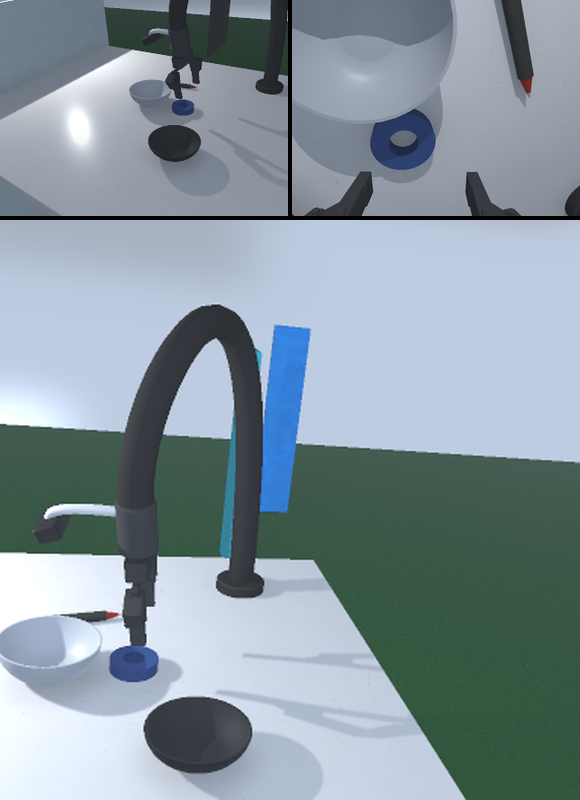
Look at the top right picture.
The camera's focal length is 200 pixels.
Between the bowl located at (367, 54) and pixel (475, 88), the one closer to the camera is the bowl located at (367, 54).
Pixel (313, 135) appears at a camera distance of 20.9 cm.
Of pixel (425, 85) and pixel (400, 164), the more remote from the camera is pixel (400, 164).
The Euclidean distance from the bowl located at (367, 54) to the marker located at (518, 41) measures 14.8 cm.
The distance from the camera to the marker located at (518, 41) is 19.4 cm.
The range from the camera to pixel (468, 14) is 19.2 cm.
